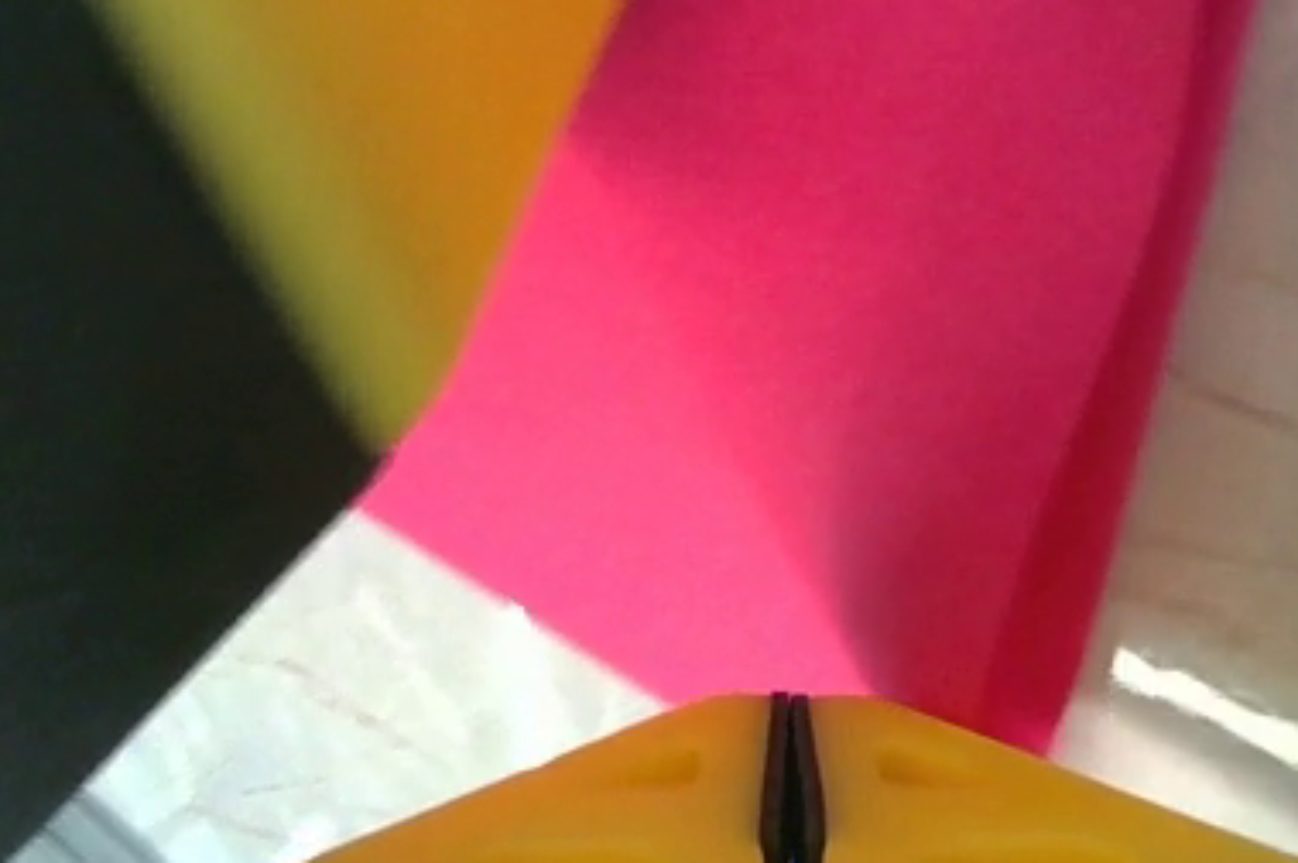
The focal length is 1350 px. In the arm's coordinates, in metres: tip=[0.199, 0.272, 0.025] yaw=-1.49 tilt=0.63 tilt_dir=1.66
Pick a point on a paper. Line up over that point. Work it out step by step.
Paper: at (789, 419)
Spot straight below the gripper: (918, 621)
Error right in the image: about -0.012 m
Error up in the image: about 0.014 m
Image right, in the arm's axes = (cos(yaw), sin(yaw)) = (cos(-1.49), sin(-1.49)) = (0.081, -0.997)
Image up, in the arm's axes = (-sin(yaw), cos(yaw)) = (0.997, 0.081)
Move = error right * image right + error up * image up = -0.012 * (0.081, -0.997) + 0.014 * (0.997, 0.081) = (0.013, 0.013) m
New position = tip + move = (0.199, 0.272) + (0.013, 0.013) = (0.212, 0.285) m
Length of the move = sqrt(0.013^2 + 0.013^2) = 0.018 m
Lined up already (within 0.02 m)? 0.018 < 0.02, so yes
